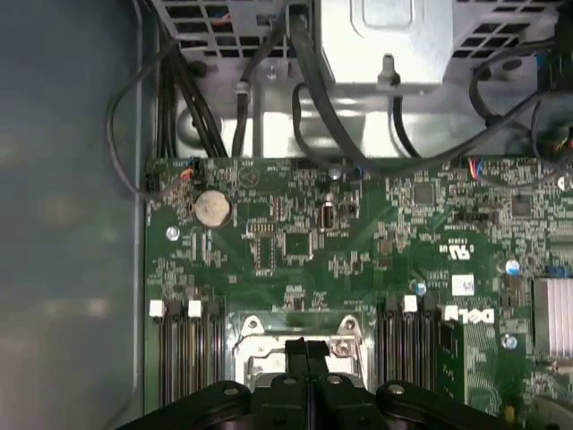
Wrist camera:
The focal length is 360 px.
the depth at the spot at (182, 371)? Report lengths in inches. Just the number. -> 8.0
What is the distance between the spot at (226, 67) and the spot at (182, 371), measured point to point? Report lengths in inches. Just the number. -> 7.5
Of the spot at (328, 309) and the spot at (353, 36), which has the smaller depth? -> spot at (353, 36)
